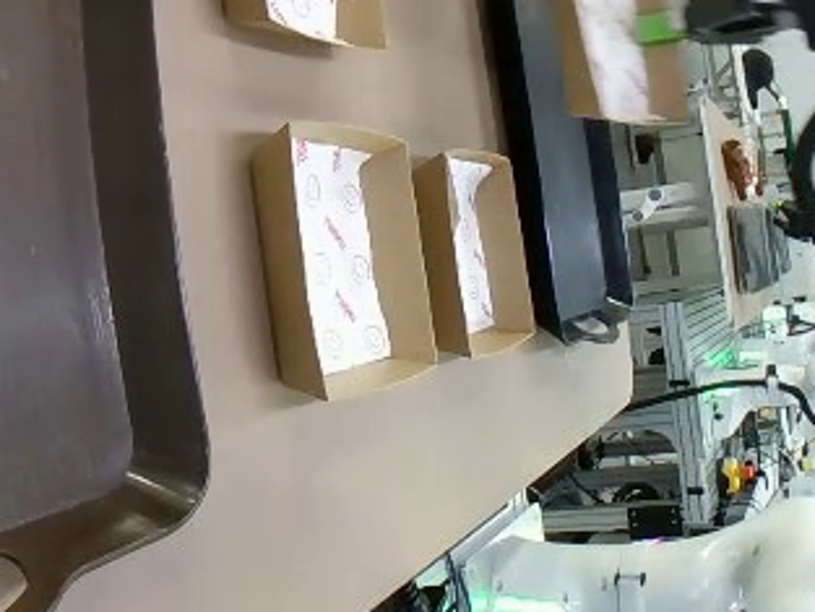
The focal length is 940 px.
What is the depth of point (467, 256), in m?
0.717
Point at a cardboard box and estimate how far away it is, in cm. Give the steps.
Position in the image: (496, 207)
Opposite edges: (459, 149), (488, 352)
Span in the image = sqrt((488 - 459)^2 + (352 - 149)^2) = 205 px
Actual span ≈ 15.5 cm
Depth = focal length * actual span / span in the image = 940 * 15.5 / 205 = 71.1 cm
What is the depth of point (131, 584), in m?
0.361
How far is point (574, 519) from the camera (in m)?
2.658
